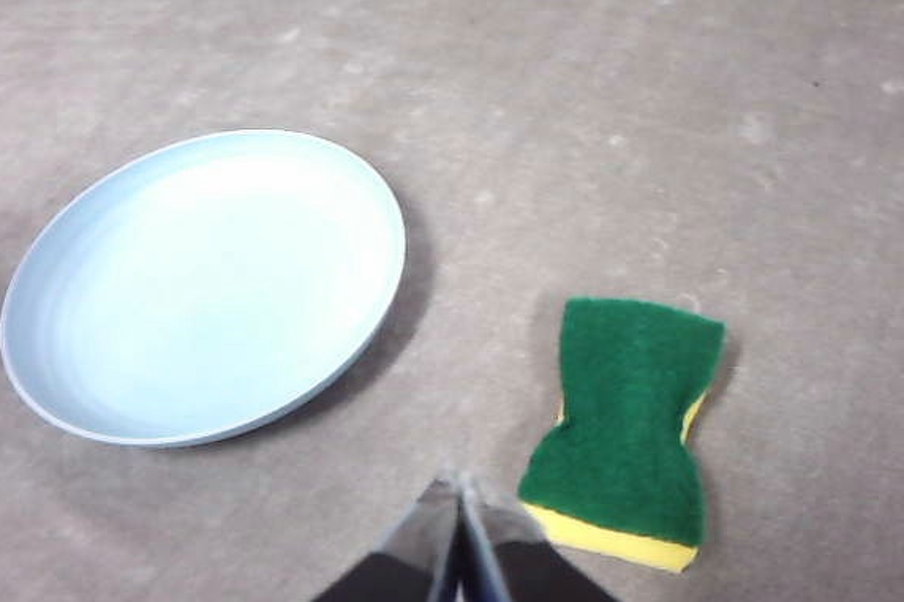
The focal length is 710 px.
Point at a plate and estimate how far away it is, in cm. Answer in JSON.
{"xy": [193, 297], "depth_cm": 36.9}
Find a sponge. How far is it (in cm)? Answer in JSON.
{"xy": [609, 485], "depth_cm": 26.0}
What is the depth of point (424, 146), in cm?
42.5
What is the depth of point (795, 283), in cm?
34.0
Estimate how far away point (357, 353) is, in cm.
32.1
